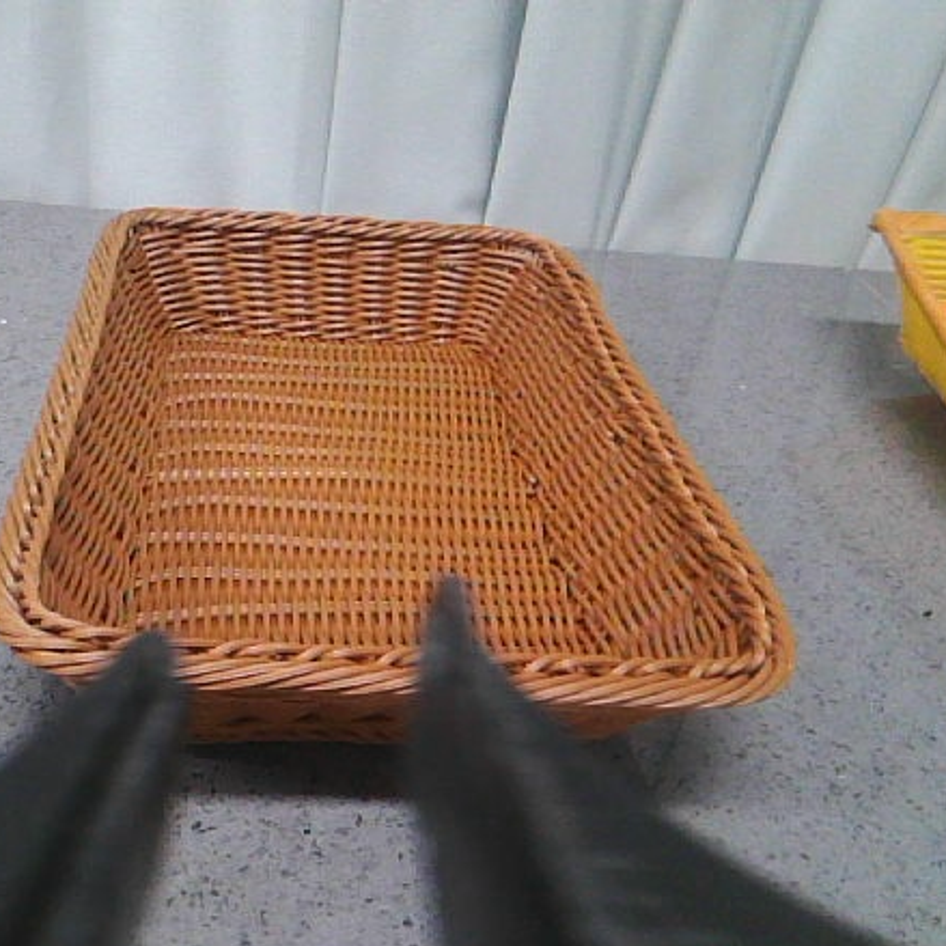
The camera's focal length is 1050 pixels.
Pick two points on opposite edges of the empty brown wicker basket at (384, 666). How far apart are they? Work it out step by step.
Physical size ~ 24.2 cm
Opposite edges: (21, 469), (713, 489)
Apparent size = sqrt((713 - 21)**2 + (489 - 469)**2) = 692 px
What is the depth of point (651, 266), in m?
0.742
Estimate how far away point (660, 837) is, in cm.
8.1
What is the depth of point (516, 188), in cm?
73.0
